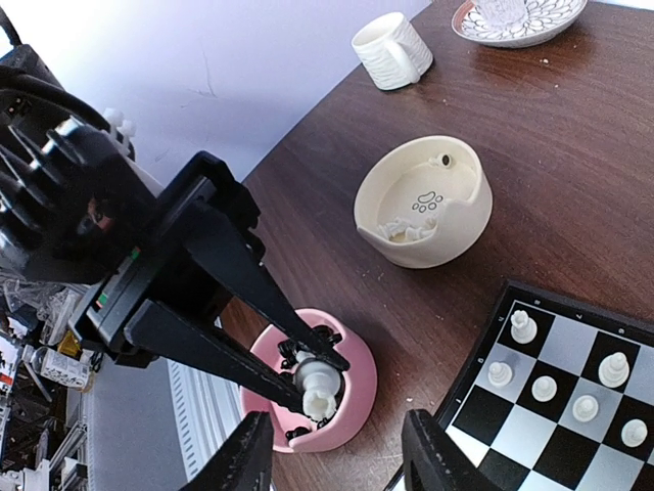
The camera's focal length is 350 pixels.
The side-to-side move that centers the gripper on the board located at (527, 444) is 11.6 cm right.
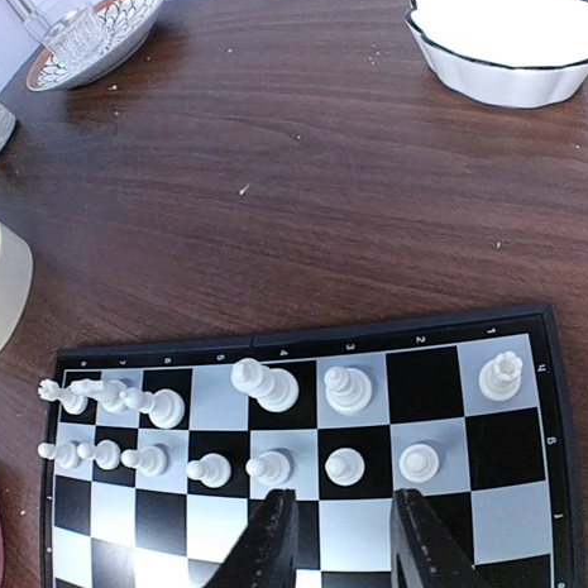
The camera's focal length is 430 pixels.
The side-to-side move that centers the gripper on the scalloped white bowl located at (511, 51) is 12.7 cm right.
